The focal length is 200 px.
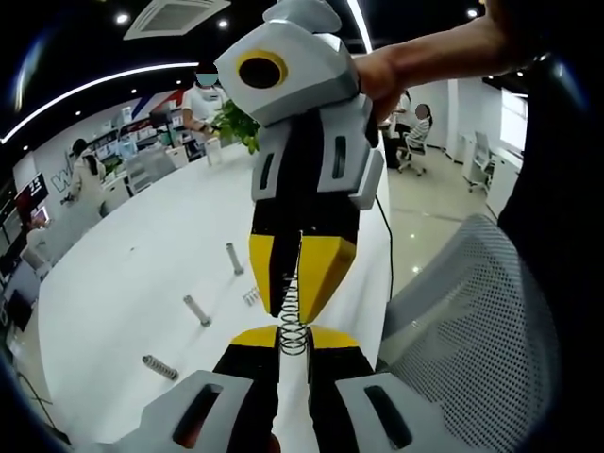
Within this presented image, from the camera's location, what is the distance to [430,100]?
3.296m

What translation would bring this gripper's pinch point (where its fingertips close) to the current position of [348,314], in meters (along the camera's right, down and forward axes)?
(0.063, 0.043, 0.122)

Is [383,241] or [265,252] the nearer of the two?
[265,252]

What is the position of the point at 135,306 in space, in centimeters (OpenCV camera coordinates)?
(-29.5, 12.9, 25.9)

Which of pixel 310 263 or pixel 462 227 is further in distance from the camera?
pixel 462 227

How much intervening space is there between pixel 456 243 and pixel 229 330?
0.285m

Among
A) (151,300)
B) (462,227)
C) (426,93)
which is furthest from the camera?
(426,93)

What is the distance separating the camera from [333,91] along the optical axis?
8.8 centimetres

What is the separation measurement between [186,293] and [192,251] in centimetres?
11.4

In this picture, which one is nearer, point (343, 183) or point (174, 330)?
point (343, 183)

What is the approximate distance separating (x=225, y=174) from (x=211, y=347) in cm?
72.4

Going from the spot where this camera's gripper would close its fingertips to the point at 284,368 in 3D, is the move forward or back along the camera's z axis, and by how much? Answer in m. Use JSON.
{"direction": "forward", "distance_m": 0.072}

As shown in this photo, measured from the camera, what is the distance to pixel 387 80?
114 mm

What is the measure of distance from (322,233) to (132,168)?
3105mm

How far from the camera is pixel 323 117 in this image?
0.103m

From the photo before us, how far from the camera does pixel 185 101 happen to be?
1134 mm

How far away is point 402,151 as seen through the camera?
100.73 inches

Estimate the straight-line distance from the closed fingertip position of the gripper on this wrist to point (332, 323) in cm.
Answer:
13.3

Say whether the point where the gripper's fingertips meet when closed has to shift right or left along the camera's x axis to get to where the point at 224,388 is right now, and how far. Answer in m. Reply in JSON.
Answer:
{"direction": "left", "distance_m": 0.027}

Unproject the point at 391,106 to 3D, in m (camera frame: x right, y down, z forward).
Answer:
(0.087, -0.119, 0.140)

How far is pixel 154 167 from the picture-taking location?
1.965 metres

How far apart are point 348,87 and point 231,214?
43.8 centimetres

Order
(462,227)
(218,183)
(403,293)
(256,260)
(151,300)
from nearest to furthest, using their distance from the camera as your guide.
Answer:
(256,260) < (462,227) < (403,293) < (151,300) < (218,183)

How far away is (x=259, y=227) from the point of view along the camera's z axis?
11.8cm

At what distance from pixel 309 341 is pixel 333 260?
46 millimetres

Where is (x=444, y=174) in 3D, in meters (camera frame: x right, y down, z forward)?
(2.663, -1.107, 2.732)

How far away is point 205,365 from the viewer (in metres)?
0.189
